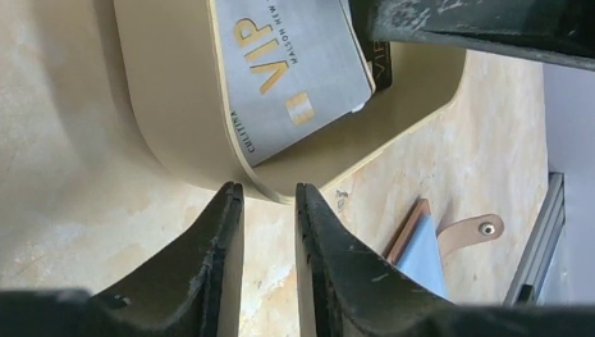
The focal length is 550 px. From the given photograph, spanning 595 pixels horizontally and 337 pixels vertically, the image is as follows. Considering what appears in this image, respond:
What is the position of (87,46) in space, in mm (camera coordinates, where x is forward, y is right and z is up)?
(147, -58, 33)

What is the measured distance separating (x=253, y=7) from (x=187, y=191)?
6.5 cm

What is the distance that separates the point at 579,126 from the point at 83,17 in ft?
2.336

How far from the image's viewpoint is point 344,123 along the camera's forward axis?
212mm

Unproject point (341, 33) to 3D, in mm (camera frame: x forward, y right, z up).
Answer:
(183, 14, 45)

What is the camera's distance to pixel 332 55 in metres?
0.185

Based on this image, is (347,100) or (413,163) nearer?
(347,100)

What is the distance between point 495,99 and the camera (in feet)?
1.585

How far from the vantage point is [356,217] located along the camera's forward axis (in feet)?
0.942

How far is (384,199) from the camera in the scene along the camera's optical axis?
31.5cm

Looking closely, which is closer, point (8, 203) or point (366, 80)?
point (8, 203)

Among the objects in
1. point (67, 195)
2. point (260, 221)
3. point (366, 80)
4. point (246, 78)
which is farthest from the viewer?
point (260, 221)

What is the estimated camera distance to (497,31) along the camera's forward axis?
0.169 m

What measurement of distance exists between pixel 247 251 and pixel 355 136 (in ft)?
0.200

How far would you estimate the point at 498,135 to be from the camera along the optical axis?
1.630 feet

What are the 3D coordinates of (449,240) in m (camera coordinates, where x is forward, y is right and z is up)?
(0.389, 0.104, -0.048)

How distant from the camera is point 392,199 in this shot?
32.1 cm

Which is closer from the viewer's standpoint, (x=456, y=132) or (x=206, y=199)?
(x=206, y=199)

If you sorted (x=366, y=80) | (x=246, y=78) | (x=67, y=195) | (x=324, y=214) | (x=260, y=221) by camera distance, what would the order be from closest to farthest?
(x=324, y=214) < (x=67, y=195) < (x=246, y=78) < (x=366, y=80) < (x=260, y=221)

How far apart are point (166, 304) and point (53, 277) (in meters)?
0.089

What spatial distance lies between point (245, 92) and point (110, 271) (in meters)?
0.068

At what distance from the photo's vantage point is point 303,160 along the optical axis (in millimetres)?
190

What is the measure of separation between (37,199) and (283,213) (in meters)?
0.112
